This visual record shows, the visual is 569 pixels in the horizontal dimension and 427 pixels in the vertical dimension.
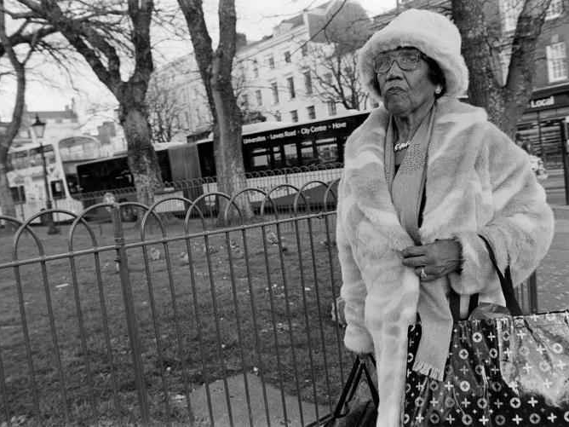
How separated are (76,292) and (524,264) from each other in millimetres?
1903

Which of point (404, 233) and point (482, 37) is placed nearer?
point (404, 233)

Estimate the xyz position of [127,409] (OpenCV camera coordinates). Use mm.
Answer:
(-1112, 1385, 3542)

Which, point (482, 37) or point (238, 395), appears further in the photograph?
point (482, 37)

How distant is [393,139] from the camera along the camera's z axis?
2055 millimetres

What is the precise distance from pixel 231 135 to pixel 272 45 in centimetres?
3678

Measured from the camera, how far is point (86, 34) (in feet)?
42.9

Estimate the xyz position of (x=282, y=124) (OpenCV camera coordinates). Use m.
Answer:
(-0.08, -3.31, 18.55)

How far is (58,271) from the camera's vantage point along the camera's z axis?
30.7 feet

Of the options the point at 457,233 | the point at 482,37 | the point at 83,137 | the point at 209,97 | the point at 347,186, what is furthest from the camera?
the point at 83,137

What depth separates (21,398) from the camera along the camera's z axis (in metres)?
3.82

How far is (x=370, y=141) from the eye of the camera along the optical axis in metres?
2.04

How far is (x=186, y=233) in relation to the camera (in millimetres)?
2599

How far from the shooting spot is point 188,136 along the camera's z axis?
25.4 metres

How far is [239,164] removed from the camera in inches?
475

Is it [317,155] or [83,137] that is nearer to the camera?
[317,155]

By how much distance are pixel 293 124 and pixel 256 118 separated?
784 centimetres

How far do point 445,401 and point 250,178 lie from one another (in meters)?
16.6

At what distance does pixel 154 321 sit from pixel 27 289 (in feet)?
21.2

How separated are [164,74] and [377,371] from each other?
3835 centimetres

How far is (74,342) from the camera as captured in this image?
5.07 metres

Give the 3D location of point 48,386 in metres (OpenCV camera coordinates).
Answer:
(-1.88, 1.38, 3.99)

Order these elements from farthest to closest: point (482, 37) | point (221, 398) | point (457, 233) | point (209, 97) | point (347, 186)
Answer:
point (209, 97) > point (482, 37) > point (221, 398) > point (347, 186) > point (457, 233)
